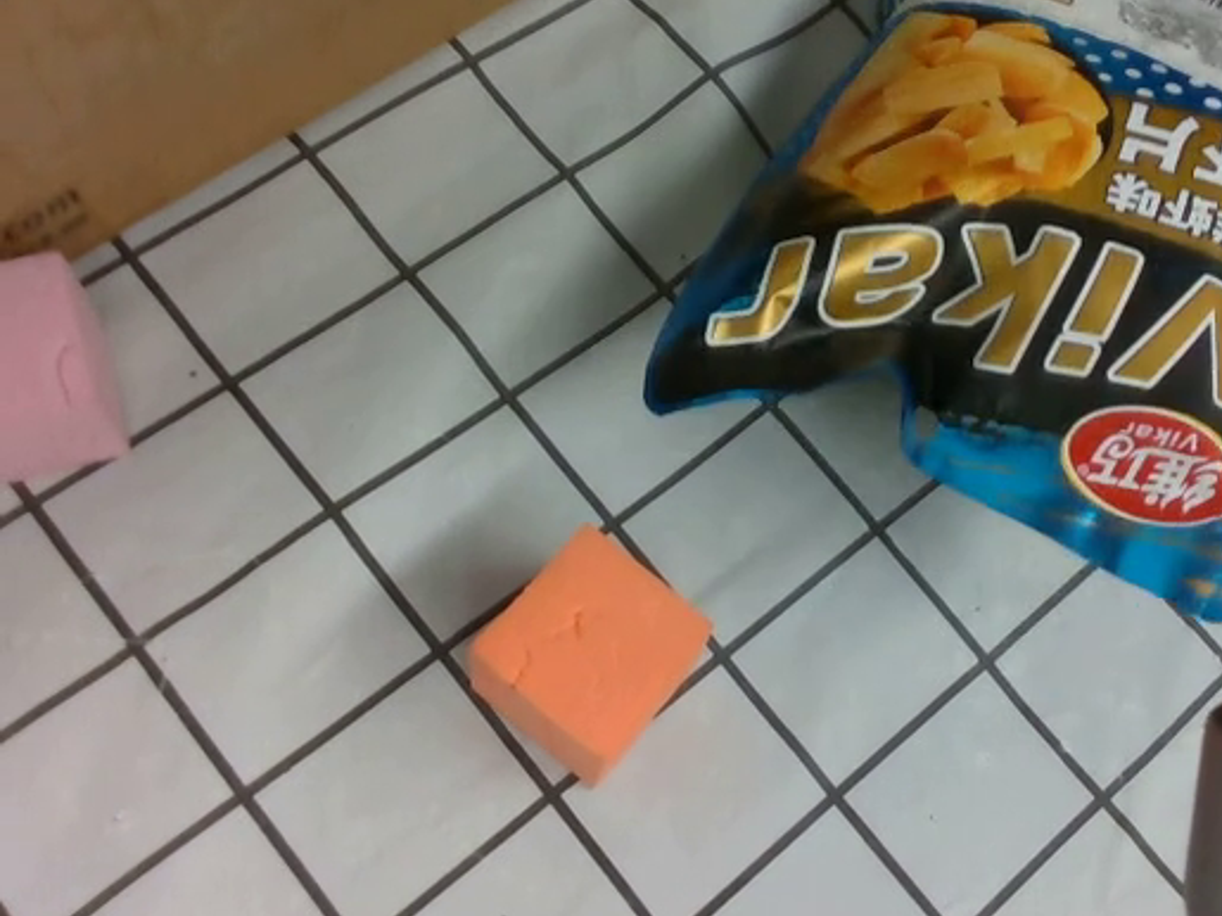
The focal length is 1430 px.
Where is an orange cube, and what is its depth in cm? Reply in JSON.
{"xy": [599, 641], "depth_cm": 28.1}
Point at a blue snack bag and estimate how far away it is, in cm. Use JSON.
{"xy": [1035, 212], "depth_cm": 31.5}
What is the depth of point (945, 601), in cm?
32.9
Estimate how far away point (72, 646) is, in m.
0.297
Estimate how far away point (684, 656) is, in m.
0.284
